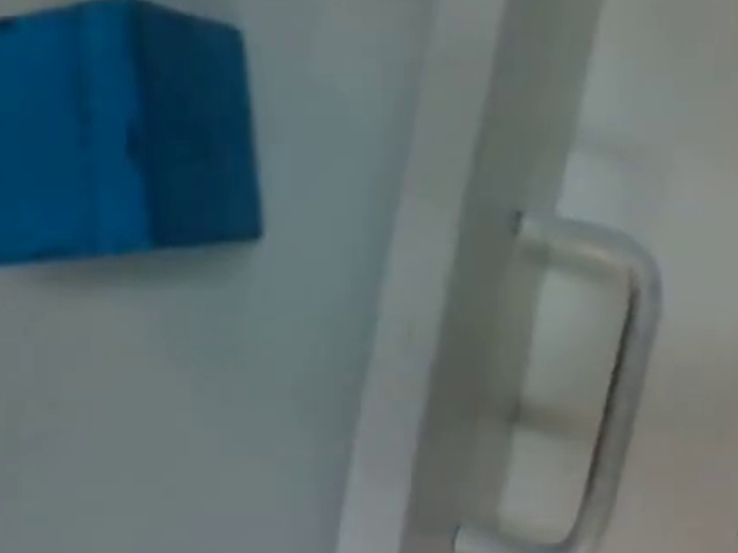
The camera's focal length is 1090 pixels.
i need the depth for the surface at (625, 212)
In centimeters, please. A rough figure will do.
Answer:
24 centimeters
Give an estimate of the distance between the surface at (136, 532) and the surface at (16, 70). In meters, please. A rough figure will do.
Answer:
0.13 meters
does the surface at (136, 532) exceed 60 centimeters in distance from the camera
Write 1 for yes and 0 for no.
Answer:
0
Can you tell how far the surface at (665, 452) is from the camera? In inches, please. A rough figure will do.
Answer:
9 inches
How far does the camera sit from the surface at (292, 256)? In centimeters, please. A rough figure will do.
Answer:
28 centimeters
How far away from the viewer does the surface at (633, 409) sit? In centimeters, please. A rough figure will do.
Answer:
23 centimeters
